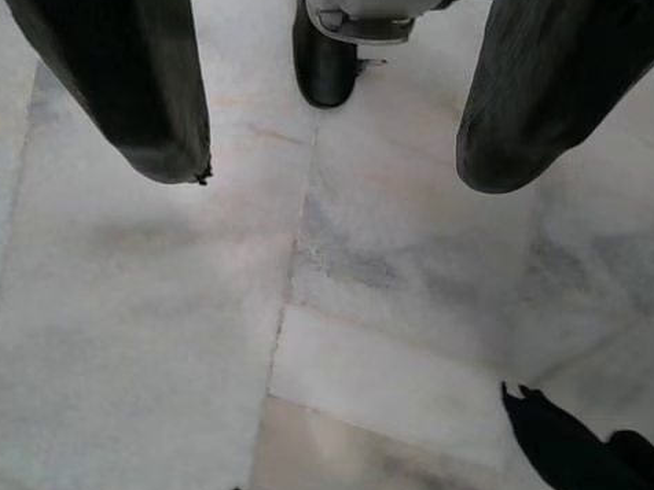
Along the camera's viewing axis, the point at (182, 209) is 24 in out.
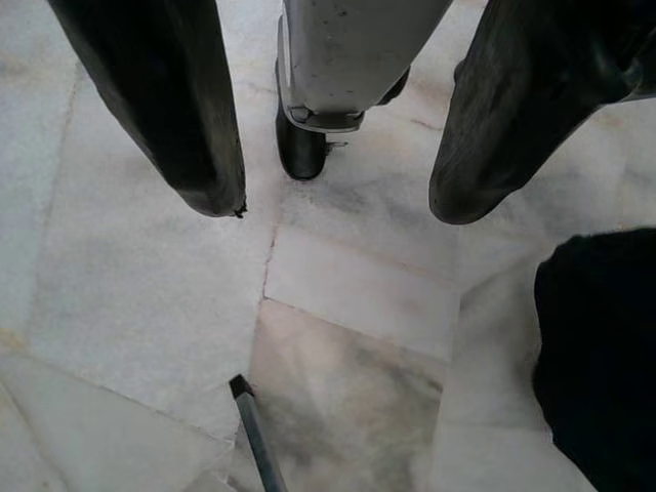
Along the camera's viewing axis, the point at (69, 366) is 23 in out.
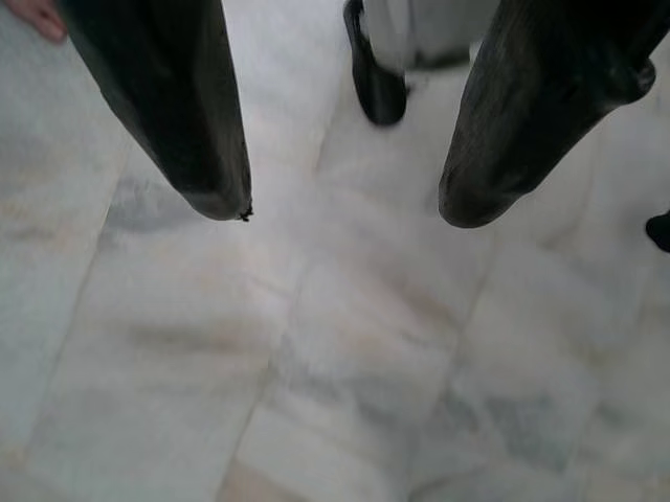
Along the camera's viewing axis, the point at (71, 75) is 23 in out.
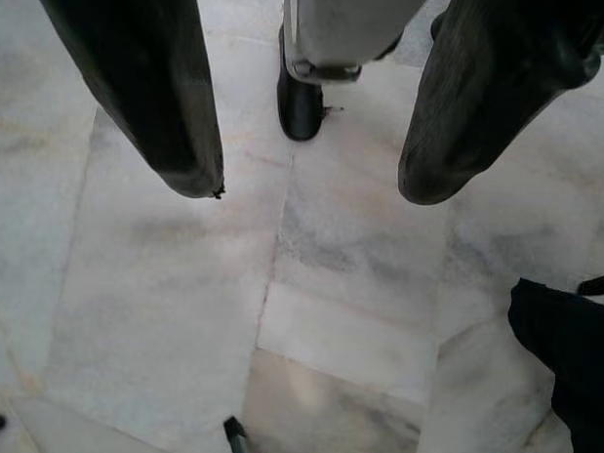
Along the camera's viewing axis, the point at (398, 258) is 25 in out.
